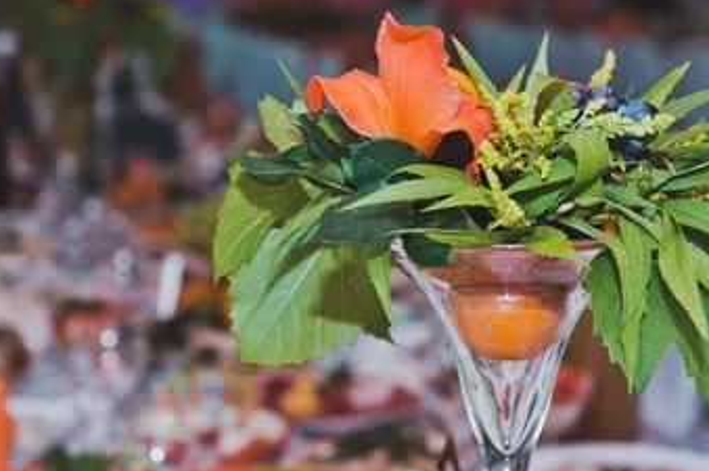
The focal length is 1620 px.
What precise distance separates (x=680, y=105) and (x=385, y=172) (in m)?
0.21

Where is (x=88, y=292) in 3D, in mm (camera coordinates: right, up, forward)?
(-433, -92, 2632)

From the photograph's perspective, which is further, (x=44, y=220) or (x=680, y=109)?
(x=44, y=220)

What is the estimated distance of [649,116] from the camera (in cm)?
101

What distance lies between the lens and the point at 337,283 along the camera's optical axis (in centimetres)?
110

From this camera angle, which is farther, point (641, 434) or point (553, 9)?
point (553, 9)

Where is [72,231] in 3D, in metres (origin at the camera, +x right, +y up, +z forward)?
(-0.51, 0.01, 2.89)

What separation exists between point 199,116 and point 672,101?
13.7 ft

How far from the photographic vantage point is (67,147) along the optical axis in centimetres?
379

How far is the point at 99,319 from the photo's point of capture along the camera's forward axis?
6.26ft

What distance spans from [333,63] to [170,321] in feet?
13.9

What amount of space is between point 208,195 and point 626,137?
2.50 metres

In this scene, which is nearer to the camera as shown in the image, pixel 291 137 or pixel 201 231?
pixel 291 137

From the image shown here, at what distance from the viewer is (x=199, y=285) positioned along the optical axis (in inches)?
98.9

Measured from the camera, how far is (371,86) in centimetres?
103

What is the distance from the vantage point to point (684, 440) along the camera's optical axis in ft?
7.15

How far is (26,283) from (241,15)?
7787 millimetres

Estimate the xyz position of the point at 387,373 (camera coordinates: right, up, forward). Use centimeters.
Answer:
(4, -18, 210)

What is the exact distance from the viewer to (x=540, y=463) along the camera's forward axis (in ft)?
5.44

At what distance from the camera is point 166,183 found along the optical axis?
359 centimetres

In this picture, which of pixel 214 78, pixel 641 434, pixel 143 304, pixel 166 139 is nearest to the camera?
pixel 641 434

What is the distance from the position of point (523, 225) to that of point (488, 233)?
0.9 inches

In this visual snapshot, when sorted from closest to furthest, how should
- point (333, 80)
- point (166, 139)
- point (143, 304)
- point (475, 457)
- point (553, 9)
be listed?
point (333, 80), point (475, 457), point (143, 304), point (166, 139), point (553, 9)
